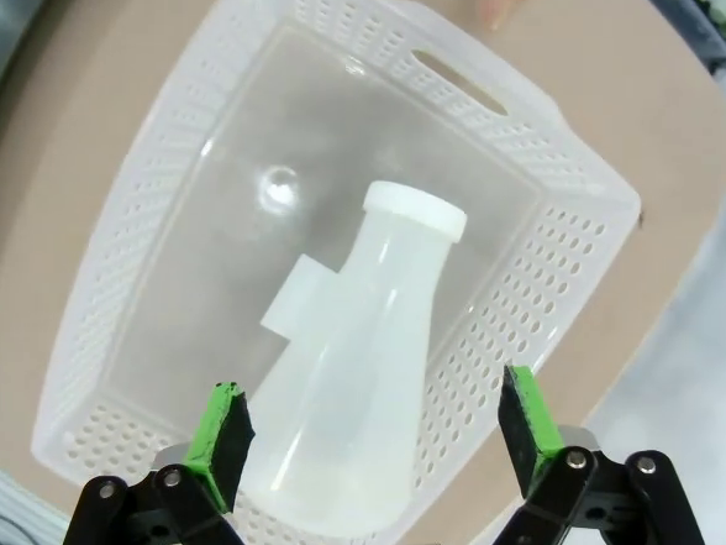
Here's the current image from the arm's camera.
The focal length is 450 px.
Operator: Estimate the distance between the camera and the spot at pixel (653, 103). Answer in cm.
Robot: 25.5cm
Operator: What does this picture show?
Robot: A robot gripper with green-padded fingers is positioned over a white plastic basket with a translucent white flask-shaped container lying in it.
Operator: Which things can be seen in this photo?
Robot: A white perforated basket, a white flask-shaped container, a tan surface and two black gripper fingers with green pads are in view.
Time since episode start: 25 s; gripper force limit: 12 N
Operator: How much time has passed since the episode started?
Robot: 25 s
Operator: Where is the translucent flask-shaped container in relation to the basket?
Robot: Inside the basket
